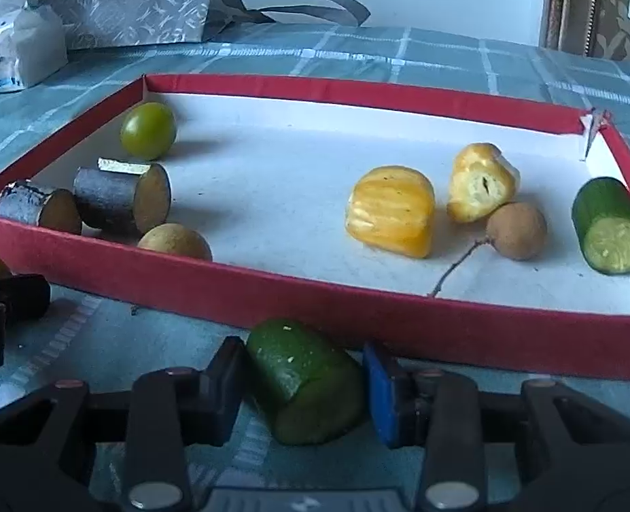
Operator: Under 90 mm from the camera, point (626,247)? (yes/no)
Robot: no
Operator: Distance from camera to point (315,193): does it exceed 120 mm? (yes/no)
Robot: yes
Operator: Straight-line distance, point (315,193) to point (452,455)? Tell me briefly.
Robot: The distance from point (315,193) to point (452,455) is 20.5 cm.
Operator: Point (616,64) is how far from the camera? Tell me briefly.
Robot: Point (616,64) has a depth from the camera of 52.5 cm.
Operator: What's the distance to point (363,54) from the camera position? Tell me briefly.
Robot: The camera sees point (363,54) at a depth of 48.7 cm.
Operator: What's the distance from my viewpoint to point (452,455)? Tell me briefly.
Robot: In camera coordinates, point (452,455) has a depth of 6.8 cm.
